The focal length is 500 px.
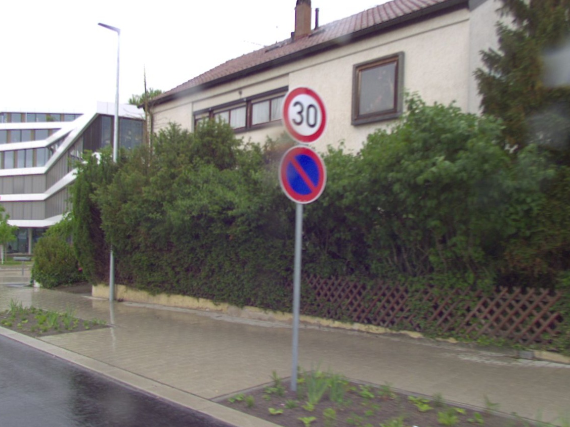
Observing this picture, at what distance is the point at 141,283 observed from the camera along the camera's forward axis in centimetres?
1348

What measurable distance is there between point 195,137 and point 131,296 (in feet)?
16.2

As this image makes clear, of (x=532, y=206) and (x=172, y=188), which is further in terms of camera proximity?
(x=172, y=188)

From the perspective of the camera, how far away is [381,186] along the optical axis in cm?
797

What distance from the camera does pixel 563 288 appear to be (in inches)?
273

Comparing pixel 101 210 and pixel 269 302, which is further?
pixel 101 210

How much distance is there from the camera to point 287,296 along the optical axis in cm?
987

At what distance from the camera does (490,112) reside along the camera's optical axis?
6.45 m

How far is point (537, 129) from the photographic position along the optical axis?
22.8 feet

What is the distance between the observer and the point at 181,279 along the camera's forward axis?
1229 centimetres

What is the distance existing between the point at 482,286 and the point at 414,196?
161 cm

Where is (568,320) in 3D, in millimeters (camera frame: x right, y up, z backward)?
(3536, -1320, -6637)

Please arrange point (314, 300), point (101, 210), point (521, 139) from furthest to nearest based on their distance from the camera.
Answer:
point (101, 210) > point (314, 300) > point (521, 139)

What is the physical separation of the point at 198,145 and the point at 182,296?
12.2 ft

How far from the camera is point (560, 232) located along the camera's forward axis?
6548mm

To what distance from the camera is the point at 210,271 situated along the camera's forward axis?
11.4 metres

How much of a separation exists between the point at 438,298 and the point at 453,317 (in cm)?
49

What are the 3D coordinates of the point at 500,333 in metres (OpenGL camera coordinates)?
(2.96, -1.62, -7.23)

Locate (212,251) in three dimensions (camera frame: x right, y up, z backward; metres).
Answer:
(-1.66, -0.84, -11.23)

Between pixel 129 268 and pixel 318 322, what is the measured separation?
6.50m

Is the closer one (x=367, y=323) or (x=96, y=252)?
(x=367, y=323)

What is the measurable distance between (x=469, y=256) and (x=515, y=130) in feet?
5.83

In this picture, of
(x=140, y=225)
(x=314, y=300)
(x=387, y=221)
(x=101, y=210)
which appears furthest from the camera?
(x=101, y=210)
